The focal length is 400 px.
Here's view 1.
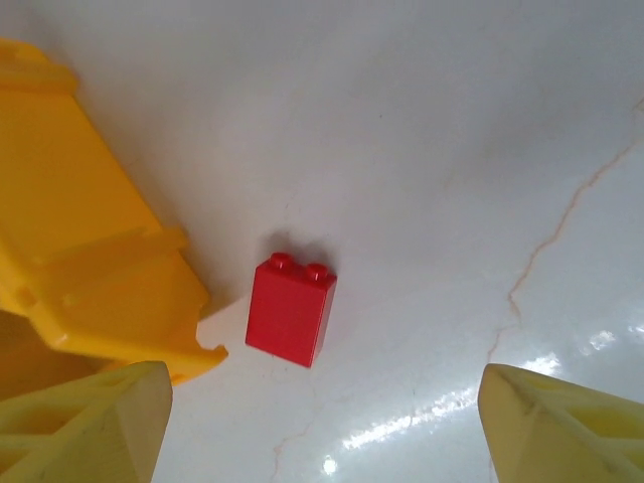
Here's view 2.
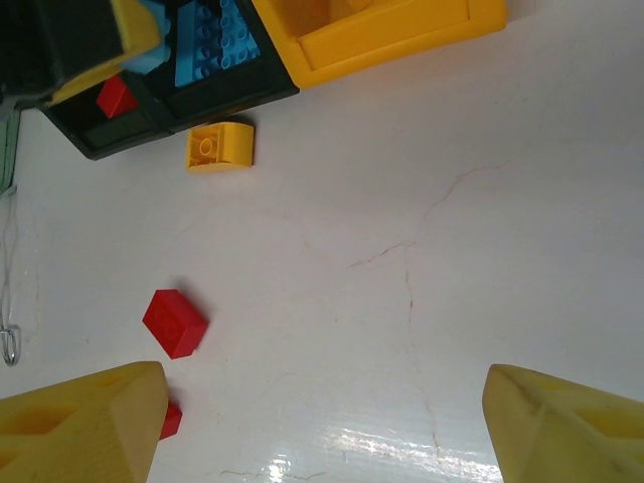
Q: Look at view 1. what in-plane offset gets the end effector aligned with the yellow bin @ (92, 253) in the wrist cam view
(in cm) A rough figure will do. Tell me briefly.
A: Correction is 9 centimeters to the left and 0 centimeters up.
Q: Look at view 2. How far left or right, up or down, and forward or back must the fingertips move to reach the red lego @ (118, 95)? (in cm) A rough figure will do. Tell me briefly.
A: Roughly 18 centimeters to the left, 3 centimeters up and 29 centimeters forward.
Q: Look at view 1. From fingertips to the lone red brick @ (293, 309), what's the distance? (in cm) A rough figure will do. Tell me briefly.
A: 7 centimeters, roughly.
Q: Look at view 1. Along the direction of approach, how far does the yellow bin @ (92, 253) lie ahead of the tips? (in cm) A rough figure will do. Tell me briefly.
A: Around 6 centimeters to go.
